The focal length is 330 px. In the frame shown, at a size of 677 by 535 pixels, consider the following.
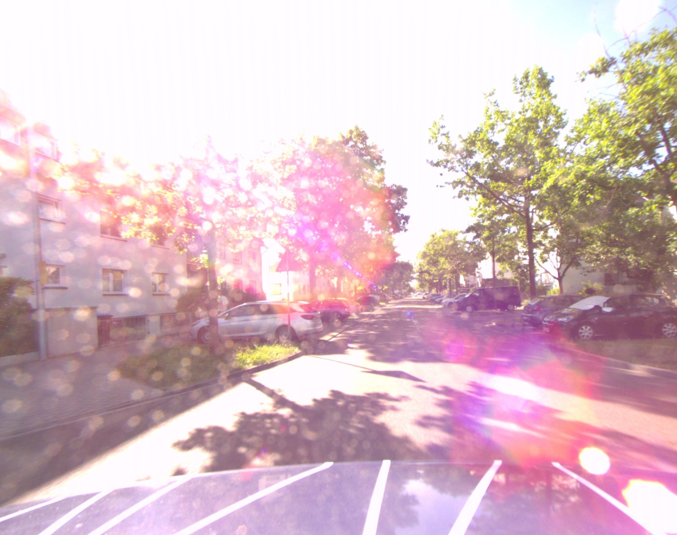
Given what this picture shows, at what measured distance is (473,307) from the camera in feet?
77.6

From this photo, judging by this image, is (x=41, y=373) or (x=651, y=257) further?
(x=651, y=257)

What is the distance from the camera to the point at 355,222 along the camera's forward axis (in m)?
24.6

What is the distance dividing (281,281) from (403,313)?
22964 mm

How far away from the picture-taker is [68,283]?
16039mm

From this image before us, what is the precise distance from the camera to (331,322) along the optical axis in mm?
20534

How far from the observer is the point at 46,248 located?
15.3 meters

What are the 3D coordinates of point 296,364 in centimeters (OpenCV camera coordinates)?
(-100, 252, 858)

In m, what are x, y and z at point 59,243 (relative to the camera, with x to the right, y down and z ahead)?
(-11.38, -0.89, 15.83)

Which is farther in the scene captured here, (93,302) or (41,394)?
(93,302)

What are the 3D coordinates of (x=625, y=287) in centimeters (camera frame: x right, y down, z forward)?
(2299, 152, 2309)

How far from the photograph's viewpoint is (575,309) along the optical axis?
1014cm

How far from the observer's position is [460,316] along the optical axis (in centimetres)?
2240

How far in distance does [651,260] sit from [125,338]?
22.5 m

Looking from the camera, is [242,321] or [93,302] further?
[93,302]

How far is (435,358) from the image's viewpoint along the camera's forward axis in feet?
26.0

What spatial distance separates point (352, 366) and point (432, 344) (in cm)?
374

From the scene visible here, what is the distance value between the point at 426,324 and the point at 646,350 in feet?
33.7

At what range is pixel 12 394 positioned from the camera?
22.7 ft

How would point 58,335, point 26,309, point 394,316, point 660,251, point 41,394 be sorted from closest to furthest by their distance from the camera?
point 41,394 < point 26,309 < point 58,335 < point 660,251 < point 394,316

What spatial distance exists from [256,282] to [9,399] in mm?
27694

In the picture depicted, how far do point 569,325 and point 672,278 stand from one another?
313 inches

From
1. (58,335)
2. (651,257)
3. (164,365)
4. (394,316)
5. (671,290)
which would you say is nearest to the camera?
(164,365)
